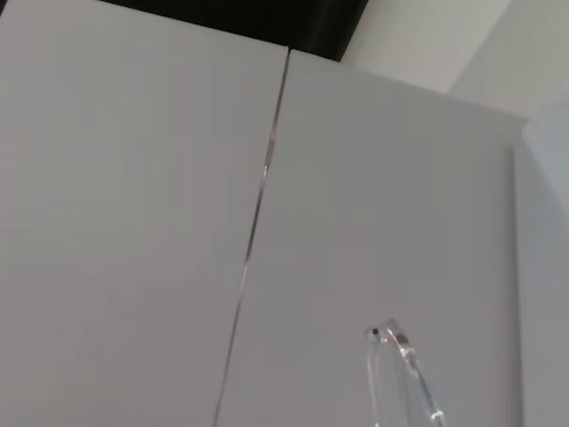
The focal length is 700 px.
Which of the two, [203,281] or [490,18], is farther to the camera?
[490,18]

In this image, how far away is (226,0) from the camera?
9.414 ft

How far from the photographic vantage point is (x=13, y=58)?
0.874m

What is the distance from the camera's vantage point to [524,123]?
1027mm

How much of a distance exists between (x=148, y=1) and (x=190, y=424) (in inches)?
97.79

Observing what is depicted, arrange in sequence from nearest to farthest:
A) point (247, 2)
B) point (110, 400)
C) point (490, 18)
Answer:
point (110, 400) < point (490, 18) < point (247, 2)

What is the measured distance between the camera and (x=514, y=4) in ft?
4.218

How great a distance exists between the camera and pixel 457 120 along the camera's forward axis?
999 millimetres

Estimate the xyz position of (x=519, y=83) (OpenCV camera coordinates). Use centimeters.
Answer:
(40.5, -22.4, 120.5)

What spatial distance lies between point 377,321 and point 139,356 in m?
0.278

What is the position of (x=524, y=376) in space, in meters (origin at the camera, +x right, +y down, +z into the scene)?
(0.287, 0.195, 0.849)

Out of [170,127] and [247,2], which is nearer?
[170,127]

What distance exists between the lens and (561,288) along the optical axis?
801 millimetres

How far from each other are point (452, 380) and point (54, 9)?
2.227 feet

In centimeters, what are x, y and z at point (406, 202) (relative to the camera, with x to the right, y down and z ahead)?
(16.0, -1.5, 92.2)

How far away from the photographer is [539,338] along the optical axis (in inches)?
32.72

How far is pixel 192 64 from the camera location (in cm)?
91.8

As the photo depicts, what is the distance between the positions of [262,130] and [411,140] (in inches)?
8.26

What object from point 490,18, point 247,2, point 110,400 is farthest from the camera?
point 247,2

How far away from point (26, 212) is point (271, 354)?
31.5cm

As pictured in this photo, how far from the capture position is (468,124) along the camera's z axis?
1.000 m

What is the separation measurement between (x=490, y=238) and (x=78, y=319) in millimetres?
525

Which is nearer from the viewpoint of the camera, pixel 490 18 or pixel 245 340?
pixel 245 340
